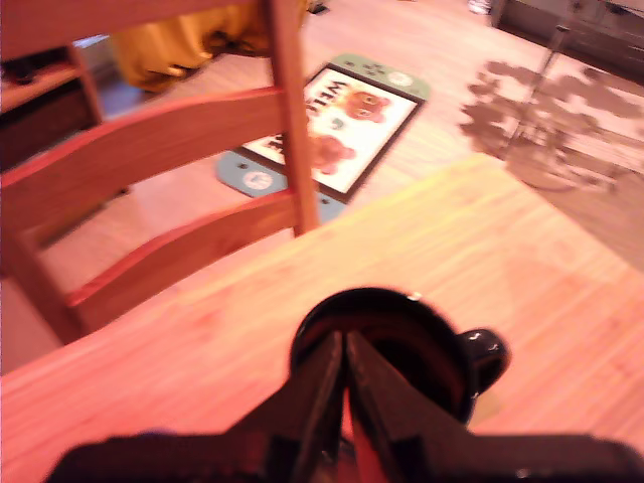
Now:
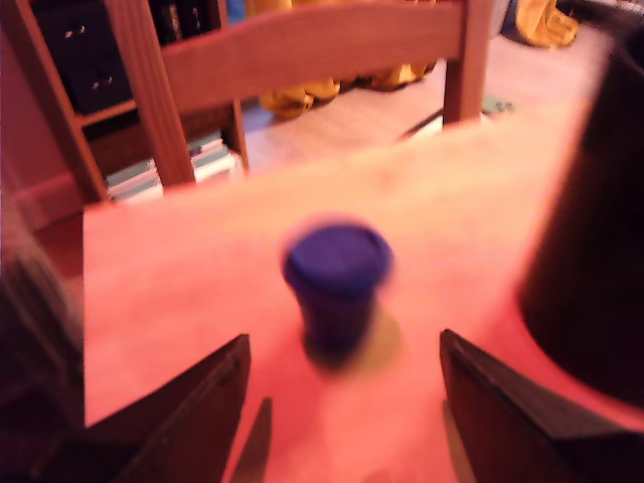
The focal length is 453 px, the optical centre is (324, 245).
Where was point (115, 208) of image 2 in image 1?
out of view
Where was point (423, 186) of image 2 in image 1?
[234, 327]
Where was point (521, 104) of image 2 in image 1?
[388, 64]
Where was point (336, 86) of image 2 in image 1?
[204, 54]
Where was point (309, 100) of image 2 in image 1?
[178, 72]
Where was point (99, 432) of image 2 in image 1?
on the gripper
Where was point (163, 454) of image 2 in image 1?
on the gripper
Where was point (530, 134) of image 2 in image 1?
[320, 254]
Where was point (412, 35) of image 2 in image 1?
[238, 121]
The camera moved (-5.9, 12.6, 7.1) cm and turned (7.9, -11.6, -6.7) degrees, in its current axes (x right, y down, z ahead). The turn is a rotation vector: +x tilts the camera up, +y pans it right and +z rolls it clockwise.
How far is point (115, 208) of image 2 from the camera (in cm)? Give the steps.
Same point in image 1: out of view, so can't triangulate
Depth ≈ 22.9 cm
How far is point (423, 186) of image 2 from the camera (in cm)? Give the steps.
Same point in image 1: (234, 327)
Lens distortion: small
With the camera's turn undone = (234, 327) rotated by (-7.9, 11.6, 6.7) degrees = (313, 385)
Disparity in y = 385 - 186 = 199 px
Pixels from centre = 385 - 245 = 140 px
Depth = (focal length * move down - pixels from centre * move ahead) / disparity = (453 * 12.6 - 140 * 7.1) / 199 = (5707.8 - 994) / 199 = 4713.8 / 199 = 23.7 cm
